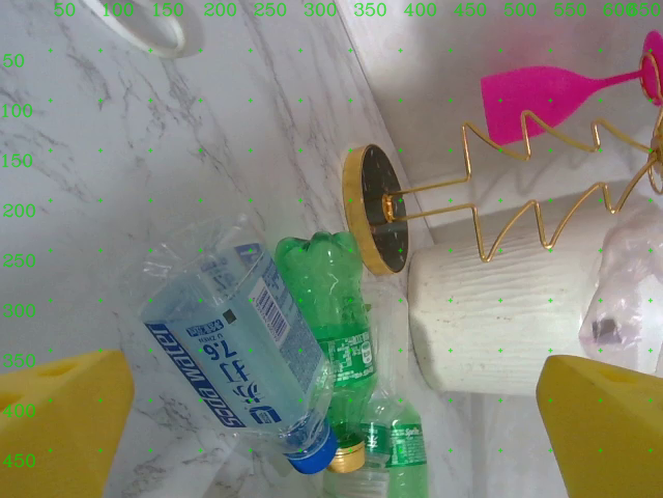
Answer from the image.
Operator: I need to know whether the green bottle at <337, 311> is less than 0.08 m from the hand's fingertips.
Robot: no
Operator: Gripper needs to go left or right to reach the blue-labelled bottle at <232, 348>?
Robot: left
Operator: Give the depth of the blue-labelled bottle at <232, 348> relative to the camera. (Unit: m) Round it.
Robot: 0.17
